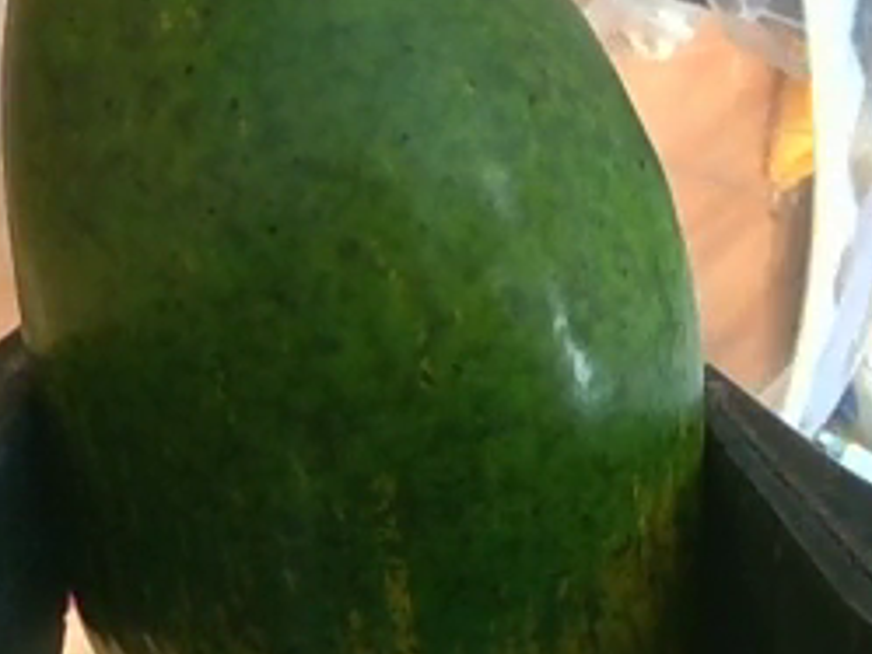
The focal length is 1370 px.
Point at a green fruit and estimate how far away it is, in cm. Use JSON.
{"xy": [358, 316], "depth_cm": 9.9}
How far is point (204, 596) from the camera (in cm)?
10.6
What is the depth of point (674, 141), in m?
0.462
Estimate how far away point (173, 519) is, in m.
0.106
